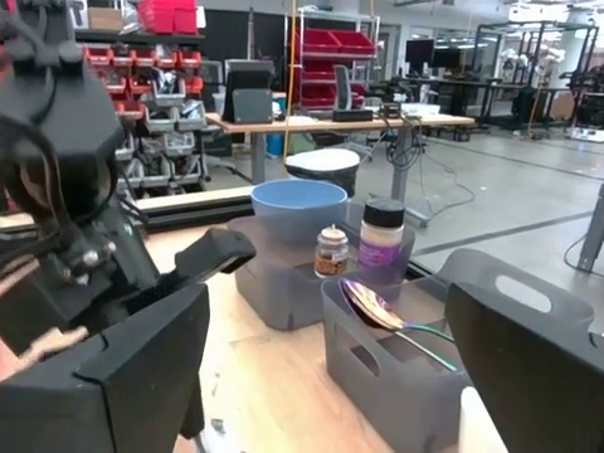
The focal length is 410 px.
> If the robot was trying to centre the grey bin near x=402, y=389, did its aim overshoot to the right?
No.
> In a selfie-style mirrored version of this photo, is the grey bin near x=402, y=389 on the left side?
Yes.
